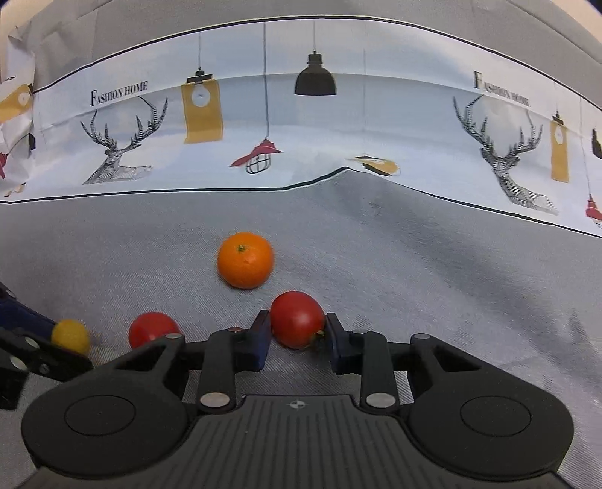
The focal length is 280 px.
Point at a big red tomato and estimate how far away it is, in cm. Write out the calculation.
Position in the image: (295, 316)
Edges: (276, 339), (312, 297)
Apparent size = √((312 − 276)² + (339 − 297)²) = 55 px
Actual size ≈ 2.7 cm
Depth = focal length × actual size / apparent size = 280 × 2.7 / 55 = 13.7 cm
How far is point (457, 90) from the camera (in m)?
0.306
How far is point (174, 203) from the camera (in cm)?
26.5
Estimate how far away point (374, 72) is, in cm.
31.4
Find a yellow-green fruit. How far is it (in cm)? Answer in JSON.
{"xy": [70, 333], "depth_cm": 10.9}
